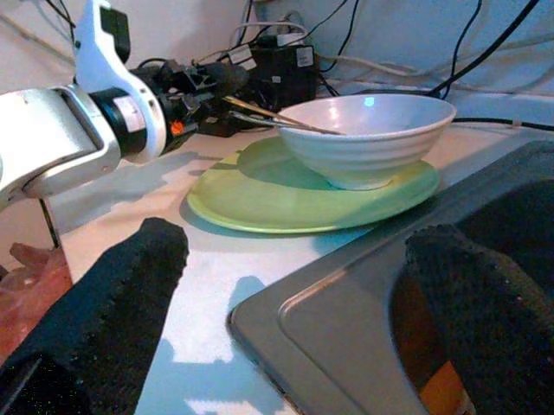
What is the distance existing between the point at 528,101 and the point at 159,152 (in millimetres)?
445

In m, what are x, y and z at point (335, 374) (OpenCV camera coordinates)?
(0.028, 0.078, 0.157)

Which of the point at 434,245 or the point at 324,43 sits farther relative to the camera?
the point at 324,43

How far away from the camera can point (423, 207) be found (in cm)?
28.1

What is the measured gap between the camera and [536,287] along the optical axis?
0.068 m

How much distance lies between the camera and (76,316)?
0.061 meters

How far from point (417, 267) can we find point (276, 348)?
10.1 cm

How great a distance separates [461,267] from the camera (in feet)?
0.261

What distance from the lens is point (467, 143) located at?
0.409m

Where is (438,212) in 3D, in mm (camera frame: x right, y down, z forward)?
(131, 7, 277)

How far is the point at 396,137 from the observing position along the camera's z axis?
0.798 feet

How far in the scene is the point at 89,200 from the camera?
0.381 m

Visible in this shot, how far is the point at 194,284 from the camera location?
0.228 m

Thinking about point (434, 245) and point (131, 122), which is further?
point (131, 122)

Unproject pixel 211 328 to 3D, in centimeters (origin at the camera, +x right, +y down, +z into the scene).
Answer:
(-3.5, 7.0, 19.3)

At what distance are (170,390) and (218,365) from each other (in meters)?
0.024

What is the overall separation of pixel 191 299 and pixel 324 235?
0.345 ft

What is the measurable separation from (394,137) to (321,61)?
1.677 feet

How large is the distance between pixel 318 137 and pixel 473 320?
19.9 cm

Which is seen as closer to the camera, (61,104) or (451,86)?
(61,104)

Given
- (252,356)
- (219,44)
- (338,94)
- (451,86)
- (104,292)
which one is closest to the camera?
(104,292)

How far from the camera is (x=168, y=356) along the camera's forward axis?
18.0cm

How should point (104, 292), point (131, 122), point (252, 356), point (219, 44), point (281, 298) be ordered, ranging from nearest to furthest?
point (104, 292) < point (252, 356) < point (281, 298) < point (131, 122) < point (219, 44)
